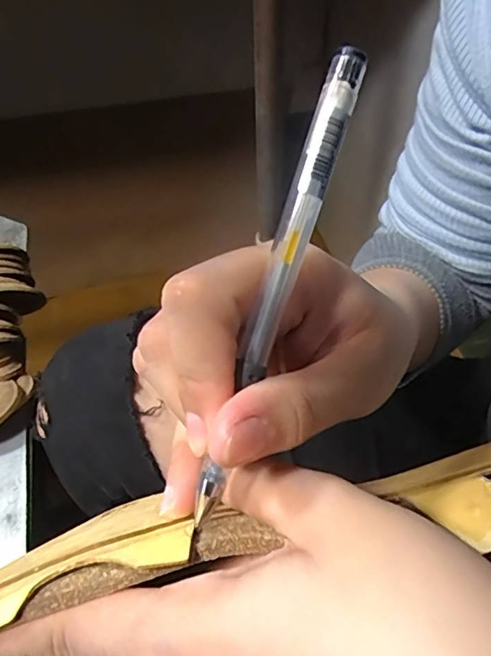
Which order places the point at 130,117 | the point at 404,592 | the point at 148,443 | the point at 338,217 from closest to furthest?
the point at 404,592 < the point at 148,443 < the point at 338,217 < the point at 130,117

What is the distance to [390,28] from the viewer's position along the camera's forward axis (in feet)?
2.679

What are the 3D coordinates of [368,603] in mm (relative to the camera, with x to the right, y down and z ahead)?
(27, 60, 110)

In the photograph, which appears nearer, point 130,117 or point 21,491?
point 21,491

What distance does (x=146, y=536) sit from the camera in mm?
143

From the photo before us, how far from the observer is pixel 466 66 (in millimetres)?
251

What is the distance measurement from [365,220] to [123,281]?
1.956ft

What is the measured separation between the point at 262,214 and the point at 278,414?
0.502 metres

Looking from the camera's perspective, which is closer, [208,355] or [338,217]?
[208,355]

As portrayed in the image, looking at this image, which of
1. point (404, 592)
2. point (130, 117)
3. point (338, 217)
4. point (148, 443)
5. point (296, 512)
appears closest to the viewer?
point (404, 592)

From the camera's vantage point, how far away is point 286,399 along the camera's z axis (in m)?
0.134

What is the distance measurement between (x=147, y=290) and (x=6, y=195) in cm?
38.5

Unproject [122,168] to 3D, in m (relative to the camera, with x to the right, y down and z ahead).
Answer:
(-0.300, -0.386, 1.237)

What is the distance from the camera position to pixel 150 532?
14.6cm

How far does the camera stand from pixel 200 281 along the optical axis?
0.129m

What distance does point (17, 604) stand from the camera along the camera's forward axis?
0.129 meters

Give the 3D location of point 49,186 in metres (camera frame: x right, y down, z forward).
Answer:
(-0.448, -0.321, 1.152)

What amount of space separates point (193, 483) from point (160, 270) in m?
1.189

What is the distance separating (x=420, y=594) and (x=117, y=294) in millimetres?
1212

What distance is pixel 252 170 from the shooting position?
137.6 cm

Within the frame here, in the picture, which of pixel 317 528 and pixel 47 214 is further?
pixel 47 214

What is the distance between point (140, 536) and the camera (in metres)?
0.144

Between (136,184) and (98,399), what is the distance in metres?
1.042
